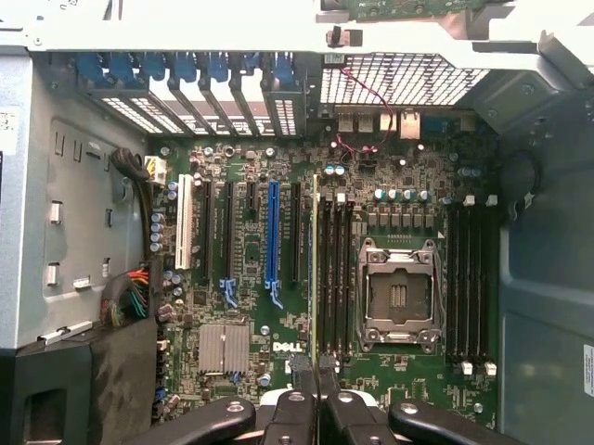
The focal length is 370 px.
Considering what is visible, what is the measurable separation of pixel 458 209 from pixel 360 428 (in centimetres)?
29.1

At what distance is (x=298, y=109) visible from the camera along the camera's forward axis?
0.870 ft

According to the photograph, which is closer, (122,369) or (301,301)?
(122,369)

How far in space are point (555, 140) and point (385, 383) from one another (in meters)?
0.241

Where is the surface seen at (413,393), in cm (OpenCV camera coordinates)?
(10.6, 15.2, 33.0)

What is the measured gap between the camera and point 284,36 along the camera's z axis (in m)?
0.193

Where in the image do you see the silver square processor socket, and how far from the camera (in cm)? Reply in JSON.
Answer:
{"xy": [398, 297], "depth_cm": 33.2}

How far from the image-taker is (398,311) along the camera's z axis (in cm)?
33.1

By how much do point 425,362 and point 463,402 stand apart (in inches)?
1.98

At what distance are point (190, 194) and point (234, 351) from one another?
0.149m

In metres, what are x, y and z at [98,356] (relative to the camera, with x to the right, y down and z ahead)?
(-0.125, 0.082, 0.230)

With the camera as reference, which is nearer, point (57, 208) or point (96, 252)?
point (57, 208)

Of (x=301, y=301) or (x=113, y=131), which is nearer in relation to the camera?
(x=113, y=131)

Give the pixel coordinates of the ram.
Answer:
[316, 269]

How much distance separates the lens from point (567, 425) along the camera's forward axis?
243 mm

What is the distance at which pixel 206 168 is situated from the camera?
0.345 m

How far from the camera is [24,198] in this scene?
0.654 ft

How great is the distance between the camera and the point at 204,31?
194mm

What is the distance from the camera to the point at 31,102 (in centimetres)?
20.2
